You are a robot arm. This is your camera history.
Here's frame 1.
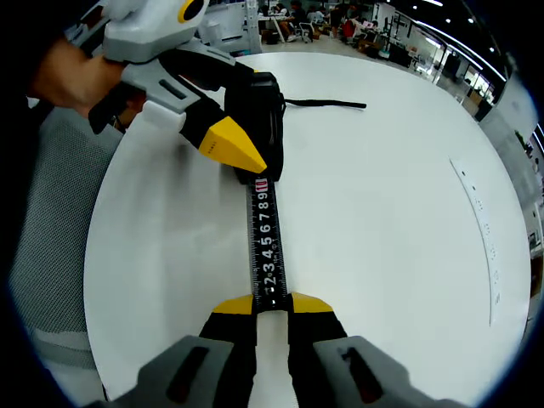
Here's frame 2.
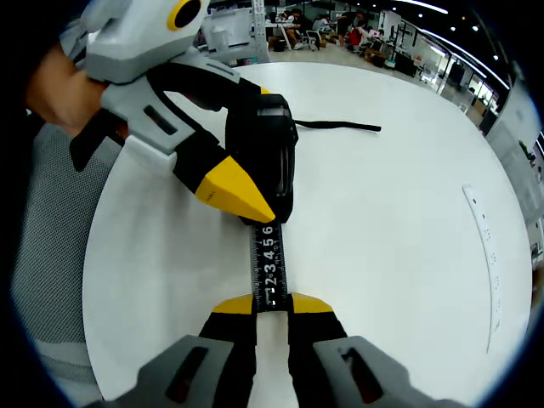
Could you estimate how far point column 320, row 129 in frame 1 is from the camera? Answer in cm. About 20.1 centimetres.
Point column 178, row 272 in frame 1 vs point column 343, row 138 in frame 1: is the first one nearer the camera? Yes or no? yes
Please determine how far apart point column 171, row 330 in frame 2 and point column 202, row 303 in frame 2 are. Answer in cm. About 4.4 centimetres, straight-line.
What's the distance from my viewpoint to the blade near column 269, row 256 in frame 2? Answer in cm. Its depth is about 12.0 centimetres.
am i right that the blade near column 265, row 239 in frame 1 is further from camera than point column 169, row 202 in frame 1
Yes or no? no
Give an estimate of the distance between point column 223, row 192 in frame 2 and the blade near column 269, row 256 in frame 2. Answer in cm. About 5.5 centimetres apart.
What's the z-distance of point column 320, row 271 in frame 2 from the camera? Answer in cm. 13.2 centimetres or so.
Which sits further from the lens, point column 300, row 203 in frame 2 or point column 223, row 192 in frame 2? That's point column 300, row 203 in frame 2.
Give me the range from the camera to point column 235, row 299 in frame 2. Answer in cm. Approximately 9.4 centimetres.
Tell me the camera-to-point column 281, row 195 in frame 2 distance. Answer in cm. Roughly 12.0 centimetres.
